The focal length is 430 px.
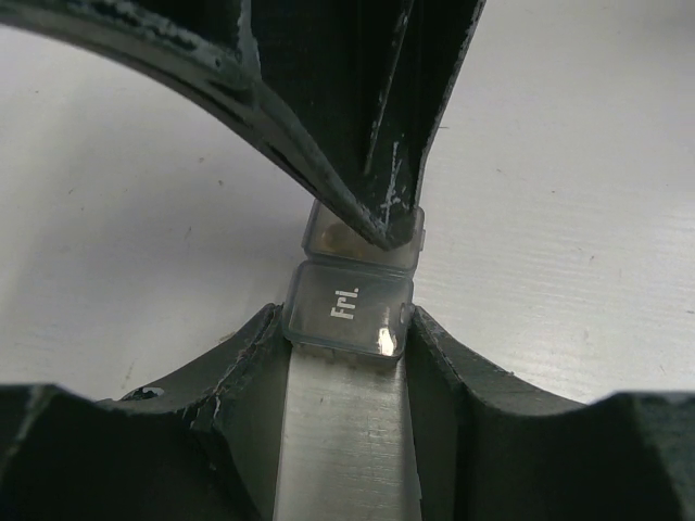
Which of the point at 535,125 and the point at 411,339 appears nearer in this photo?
the point at 411,339

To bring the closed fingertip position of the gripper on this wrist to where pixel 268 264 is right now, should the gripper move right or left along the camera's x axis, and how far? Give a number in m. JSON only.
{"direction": "left", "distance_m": 0.031}

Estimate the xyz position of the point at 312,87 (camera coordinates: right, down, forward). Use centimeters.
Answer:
(-0.7, -3.6, 8.6)

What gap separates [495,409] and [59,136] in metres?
0.22

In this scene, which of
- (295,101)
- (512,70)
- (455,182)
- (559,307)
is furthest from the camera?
(512,70)

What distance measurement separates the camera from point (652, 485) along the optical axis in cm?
3.2

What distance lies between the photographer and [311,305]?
5.29 inches

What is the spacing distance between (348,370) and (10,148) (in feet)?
0.62

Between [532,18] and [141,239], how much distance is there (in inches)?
9.05

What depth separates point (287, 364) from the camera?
0.14 m

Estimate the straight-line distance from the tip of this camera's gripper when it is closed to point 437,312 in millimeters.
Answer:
33

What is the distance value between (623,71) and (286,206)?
18.2 cm

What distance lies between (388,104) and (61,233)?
0.15 m

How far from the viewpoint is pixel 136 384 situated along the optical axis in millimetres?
147

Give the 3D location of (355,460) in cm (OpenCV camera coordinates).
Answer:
(0.2, 6.2, 13.5)

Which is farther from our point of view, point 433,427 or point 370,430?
point 370,430

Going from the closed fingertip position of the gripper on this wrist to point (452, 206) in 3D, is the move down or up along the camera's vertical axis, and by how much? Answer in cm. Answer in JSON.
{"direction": "up", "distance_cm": 4.2}

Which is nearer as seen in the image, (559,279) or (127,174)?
(559,279)

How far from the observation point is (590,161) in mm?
186

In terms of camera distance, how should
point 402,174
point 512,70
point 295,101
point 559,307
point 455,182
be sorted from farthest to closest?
point 512,70, point 455,182, point 559,307, point 402,174, point 295,101

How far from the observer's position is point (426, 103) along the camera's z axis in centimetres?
11.0

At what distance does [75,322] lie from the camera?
157 millimetres

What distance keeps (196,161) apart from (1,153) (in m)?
0.09

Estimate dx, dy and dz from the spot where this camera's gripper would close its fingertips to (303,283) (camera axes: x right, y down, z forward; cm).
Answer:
(-1.4, -1.2, -1.1)

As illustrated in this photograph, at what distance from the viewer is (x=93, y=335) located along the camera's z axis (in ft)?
0.51

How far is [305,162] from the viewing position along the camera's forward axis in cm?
9.2

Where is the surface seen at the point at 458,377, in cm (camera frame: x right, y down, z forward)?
(2.2, 2.2, 8.5)
